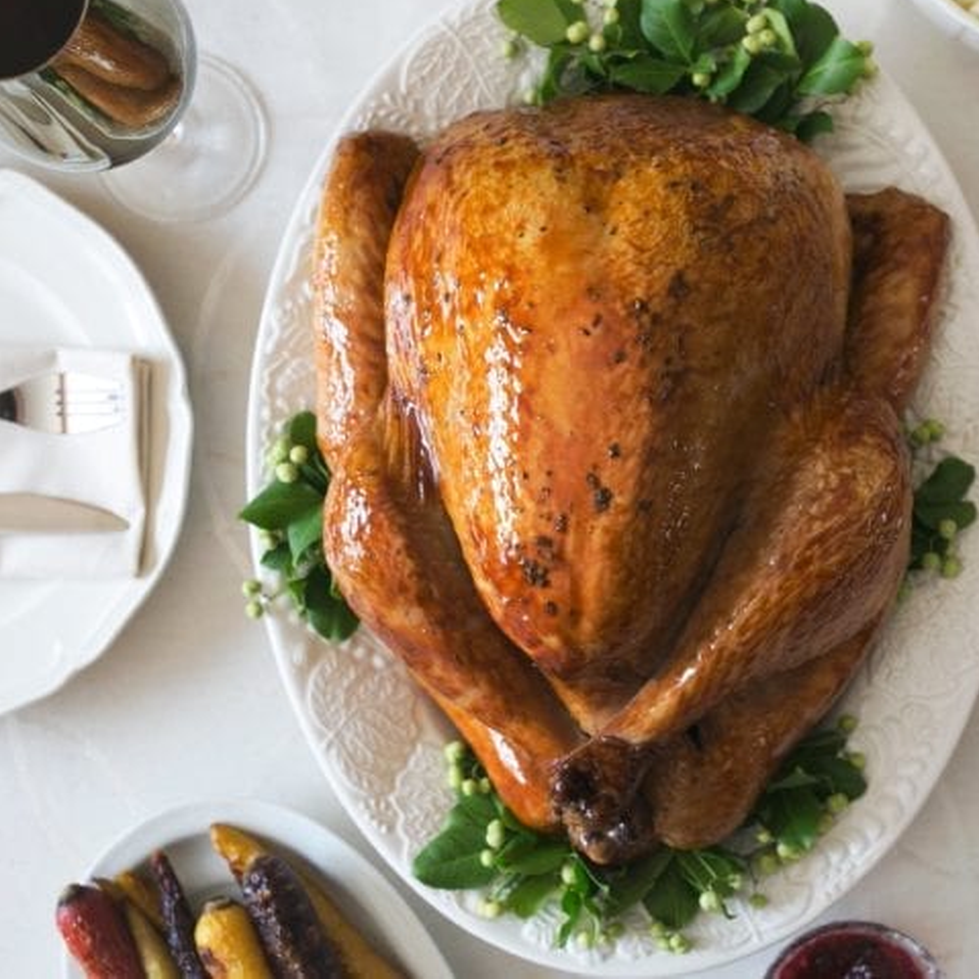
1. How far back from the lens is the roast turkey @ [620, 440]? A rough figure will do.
It's 863 millimetres away.
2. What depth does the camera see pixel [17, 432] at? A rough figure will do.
It's roughly 1045 millimetres from the lens.
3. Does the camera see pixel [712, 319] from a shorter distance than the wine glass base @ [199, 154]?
Yes
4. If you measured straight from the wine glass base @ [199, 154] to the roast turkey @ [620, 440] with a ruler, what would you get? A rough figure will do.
Looks like 327 millimetres.
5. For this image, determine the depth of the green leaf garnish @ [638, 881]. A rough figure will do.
Approximately 971 millimetres.
